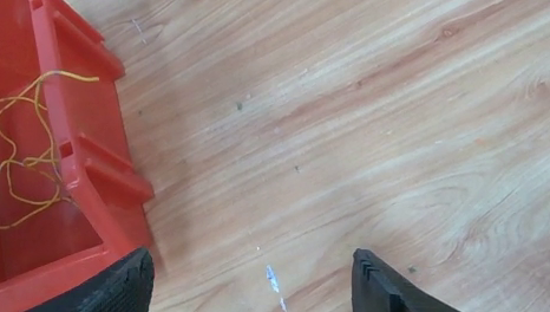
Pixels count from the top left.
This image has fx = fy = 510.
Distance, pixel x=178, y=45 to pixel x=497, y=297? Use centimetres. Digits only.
23.7
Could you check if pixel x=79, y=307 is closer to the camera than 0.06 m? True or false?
false
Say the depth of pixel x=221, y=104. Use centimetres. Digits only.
30.9
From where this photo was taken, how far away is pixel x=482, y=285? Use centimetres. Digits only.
23.6
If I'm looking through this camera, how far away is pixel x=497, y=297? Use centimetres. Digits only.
23.2
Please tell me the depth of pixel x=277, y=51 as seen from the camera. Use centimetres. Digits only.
30.9
